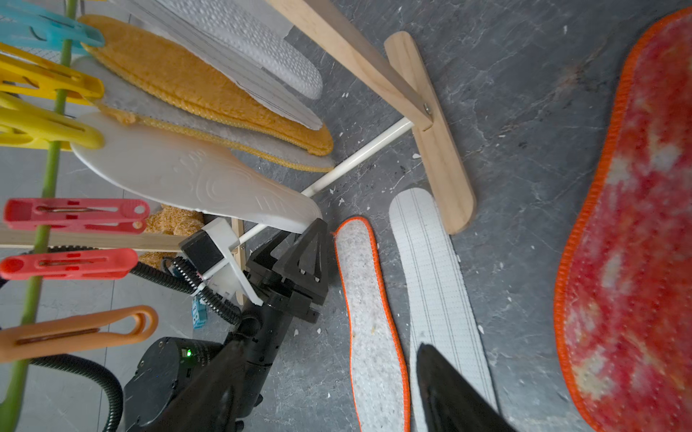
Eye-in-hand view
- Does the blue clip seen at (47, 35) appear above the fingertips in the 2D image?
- Yes.
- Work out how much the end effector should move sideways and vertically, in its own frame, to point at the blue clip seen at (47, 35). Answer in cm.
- Left 18.0cm / up 11.5cm.
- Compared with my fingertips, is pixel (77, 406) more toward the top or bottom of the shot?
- Bottom.
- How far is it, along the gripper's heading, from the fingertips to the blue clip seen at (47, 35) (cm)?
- 11.8cm.
